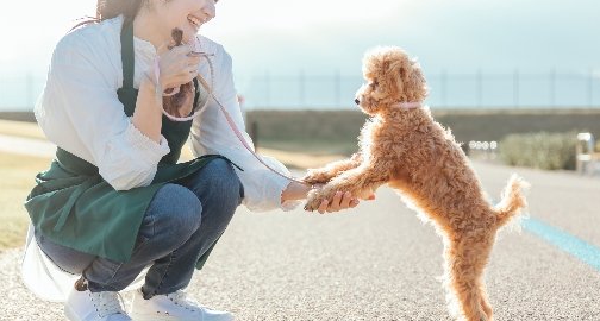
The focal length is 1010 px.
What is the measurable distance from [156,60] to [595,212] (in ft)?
26.7

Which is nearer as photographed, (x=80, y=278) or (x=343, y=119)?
(x=80, y=278)

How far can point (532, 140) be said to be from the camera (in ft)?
98.9

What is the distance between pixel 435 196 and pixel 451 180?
0.08m

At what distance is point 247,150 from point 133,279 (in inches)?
28.8

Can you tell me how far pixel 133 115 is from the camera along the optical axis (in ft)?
12.0

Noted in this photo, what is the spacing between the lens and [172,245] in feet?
12.6

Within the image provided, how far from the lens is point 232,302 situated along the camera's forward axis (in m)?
5.05

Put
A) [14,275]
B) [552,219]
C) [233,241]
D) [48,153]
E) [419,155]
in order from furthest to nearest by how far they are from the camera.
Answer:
[48,153], [552,219], [233,241], [14,275], [419,155]

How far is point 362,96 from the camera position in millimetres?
3670

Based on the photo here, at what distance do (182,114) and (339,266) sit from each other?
2736mm

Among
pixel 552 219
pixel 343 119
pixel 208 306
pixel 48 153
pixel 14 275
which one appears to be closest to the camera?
pixel 208 306

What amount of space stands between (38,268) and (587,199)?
985 centimetres

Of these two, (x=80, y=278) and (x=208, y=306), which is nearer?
(x=80, y=278)

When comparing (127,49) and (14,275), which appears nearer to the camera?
(127,49)

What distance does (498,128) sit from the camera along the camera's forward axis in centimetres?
5961

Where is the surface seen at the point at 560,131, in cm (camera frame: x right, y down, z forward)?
(1482, -166, 5758)

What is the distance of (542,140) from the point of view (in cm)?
2887

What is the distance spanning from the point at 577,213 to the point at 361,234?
3239 mm

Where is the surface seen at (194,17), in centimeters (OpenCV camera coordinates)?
(-40, -55, 383)

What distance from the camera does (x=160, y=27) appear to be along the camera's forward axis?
391 centimetres

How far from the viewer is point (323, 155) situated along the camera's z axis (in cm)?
3856

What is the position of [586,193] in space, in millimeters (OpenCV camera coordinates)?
(4067, 465, 14366)
